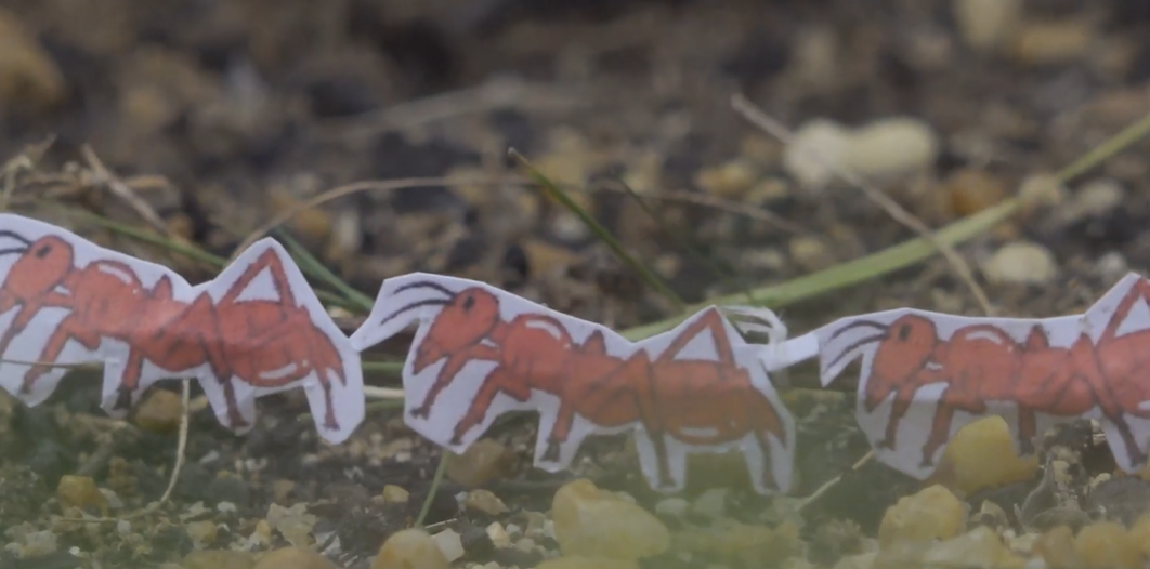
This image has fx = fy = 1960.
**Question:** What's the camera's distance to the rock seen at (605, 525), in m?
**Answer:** approx. 0.203 m

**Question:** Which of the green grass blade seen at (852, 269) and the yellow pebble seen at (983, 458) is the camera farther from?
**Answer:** the green grass blade

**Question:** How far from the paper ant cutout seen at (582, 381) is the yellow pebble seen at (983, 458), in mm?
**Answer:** approx. 46 mm

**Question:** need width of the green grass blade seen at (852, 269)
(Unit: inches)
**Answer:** approx. 0.1 in

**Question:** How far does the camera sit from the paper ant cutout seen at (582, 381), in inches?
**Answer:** approx. 8.2 in

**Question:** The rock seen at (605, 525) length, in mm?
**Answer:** approx. 13 mm

